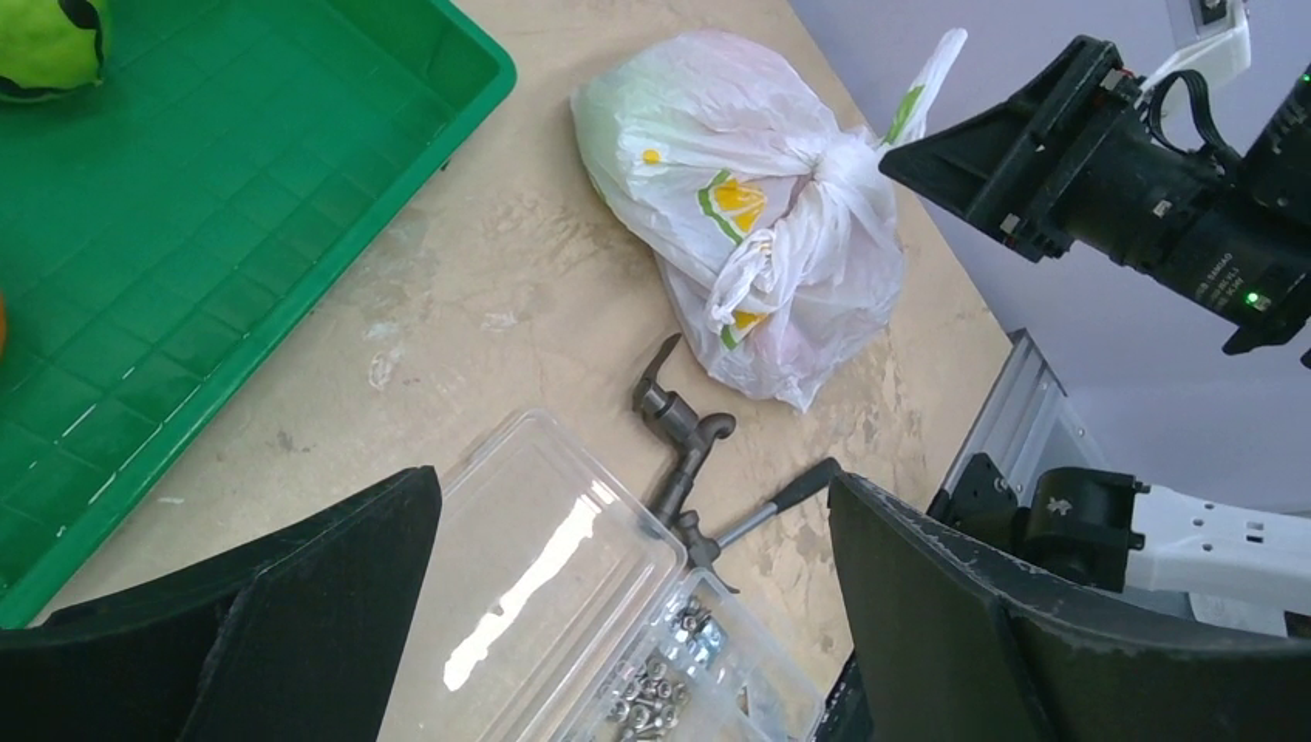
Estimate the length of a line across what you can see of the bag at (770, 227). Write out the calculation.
Actual size ≈ 24.3 cm
Opposite edges: (769, 49), (771, 397)
Apparent size = √((771 − 769)² + (397 − 49)²) = 348 px
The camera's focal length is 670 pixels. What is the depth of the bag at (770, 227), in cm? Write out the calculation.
Distance = focal length × actual size ÷ apparent size = 670 × 24.3 ÷ 348 = 46.8 cm
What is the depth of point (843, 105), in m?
0.69
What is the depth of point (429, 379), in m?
0.38
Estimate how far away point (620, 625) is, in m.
0.41
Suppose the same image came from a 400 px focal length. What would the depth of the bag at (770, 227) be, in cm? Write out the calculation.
Distance = focal length × actual size ÷ apparent size = 400 × 24.3 ÷ 348 = 27.9 cm
